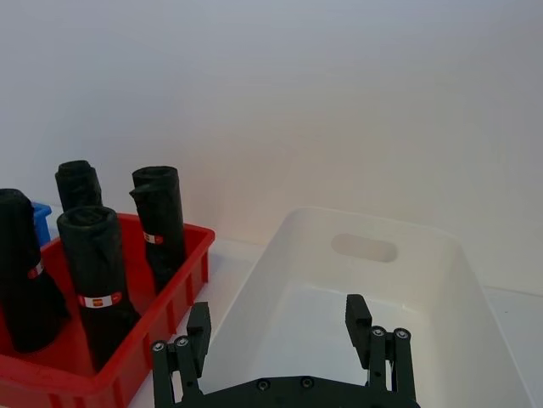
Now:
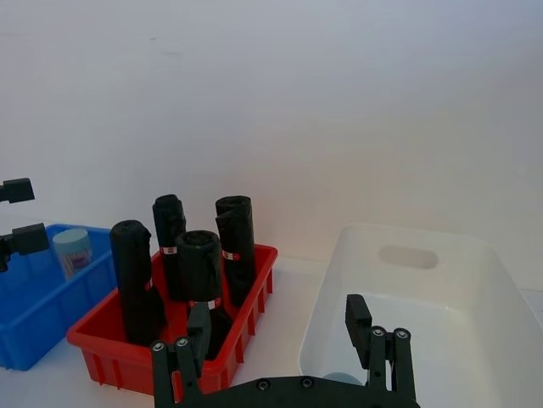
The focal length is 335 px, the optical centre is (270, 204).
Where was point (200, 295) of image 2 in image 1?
[90, 288]
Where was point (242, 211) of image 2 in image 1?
[164, 184]
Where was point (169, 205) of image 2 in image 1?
[76, 173]
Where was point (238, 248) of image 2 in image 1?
[162, 229]
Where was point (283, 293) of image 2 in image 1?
[221, 283]
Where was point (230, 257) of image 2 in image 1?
[151, 240]
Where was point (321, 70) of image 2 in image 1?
[276, 20]
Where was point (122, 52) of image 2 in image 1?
out of view
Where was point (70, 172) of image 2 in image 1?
out of view
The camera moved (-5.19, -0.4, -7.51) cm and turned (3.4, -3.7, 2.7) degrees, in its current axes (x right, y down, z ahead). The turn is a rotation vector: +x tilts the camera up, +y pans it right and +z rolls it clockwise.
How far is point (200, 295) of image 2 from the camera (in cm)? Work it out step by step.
In image 1: (90, 288)
Lens distortion: small
Without the rotation = (90, 288) rotated by (-3.4, 3.7, -2.7) degrees = (119, 314)
Parallax in x = 119 - 200 = -81 px
Pixels from centre = 119 - 270 = -151 px
Depth = (focal length * move right - pixels from centre * move ahead) / parallax = (335 * (-5.19) - (-151) * (-7.51)) / (-81) = (-1738.65 - 1134.01) / (-81) = -2872.66 / (-81) = 35.5 cm
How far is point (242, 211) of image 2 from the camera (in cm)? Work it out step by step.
In image 1: (164, 184)
Lens distortion: small
Without the rotation = (164, 184) rotated by (-3.4, 3.7, -2.7) degrees = (187, 208)
Parallax in x = 187 - 242 = -55 px
Pixels from centre = 187 - 270 = -83 px
Depth = (focal length * move right - pixels from centre * move ahead) / parallax = (335 * (-5.19) - (-83) * (-7.51)) / (-55) = (-1738.65 - 623.33) / (-55) = -2361.98 / (-55) = 42.9 cm
